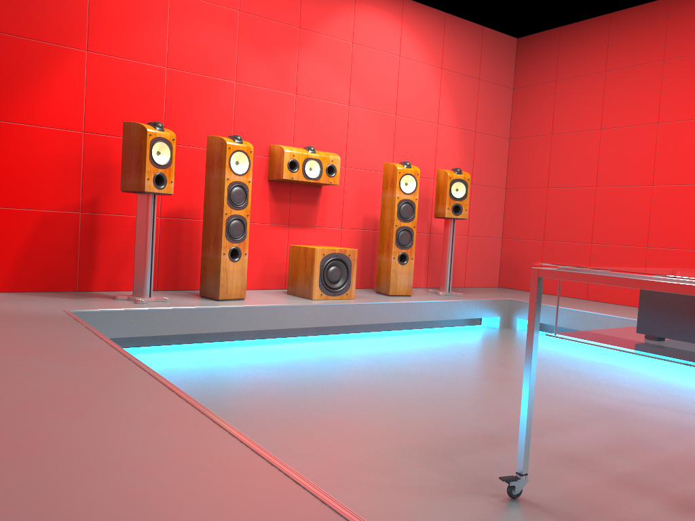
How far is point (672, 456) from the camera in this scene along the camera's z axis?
2.19 metres

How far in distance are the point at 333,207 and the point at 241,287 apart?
1.31 m

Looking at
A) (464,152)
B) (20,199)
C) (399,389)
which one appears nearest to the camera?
(399,389)

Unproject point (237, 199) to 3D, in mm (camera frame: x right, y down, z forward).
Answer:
(-693, -382, 3783)

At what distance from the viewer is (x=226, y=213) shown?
3732 mm

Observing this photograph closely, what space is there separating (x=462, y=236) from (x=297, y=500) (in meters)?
4.87

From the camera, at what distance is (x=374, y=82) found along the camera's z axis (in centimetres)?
502

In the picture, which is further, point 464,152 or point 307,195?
point 464,152

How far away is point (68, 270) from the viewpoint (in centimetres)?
376

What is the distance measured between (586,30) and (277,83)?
9.51 feet

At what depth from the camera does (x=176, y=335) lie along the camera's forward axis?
3.59 meters

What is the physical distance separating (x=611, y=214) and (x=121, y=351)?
14.2 ft

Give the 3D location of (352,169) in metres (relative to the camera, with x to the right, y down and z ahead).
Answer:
(0.04, -0.75, 4.96)

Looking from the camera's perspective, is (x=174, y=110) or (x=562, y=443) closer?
(x=562, y=443)

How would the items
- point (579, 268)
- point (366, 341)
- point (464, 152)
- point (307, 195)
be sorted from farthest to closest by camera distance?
point (464, 152) > point (307, 195) > point (366, 341) > point (579, 268)

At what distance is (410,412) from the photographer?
2.53 meters

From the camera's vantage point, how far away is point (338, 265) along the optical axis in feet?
13.9

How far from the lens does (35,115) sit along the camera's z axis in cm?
359

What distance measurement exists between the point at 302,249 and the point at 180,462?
9.90 ft

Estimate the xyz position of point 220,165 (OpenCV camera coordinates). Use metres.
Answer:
(-0.79, -0.59, 3.75)

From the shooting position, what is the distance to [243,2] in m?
4.30

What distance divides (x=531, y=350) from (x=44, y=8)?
3449 mm
